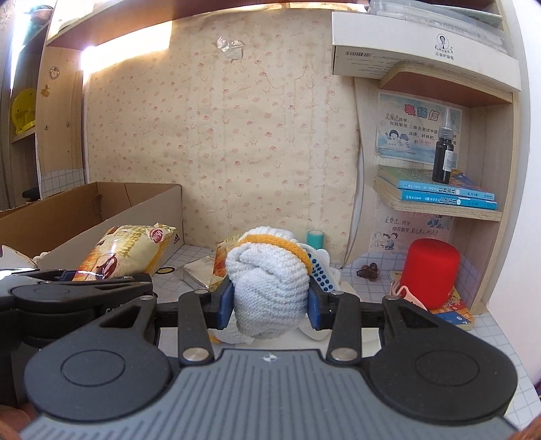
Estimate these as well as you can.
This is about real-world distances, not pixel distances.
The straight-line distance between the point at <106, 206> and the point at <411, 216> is 598 millimeters.
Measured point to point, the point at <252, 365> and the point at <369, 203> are 350 millimeters apart.
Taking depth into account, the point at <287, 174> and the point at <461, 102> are 301 millimeters apart.
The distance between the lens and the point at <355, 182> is 373 millimeters.
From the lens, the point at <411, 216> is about 353 millimeters away.
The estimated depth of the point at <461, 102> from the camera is 260 millimeters.
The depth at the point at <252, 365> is 53 millimeters.
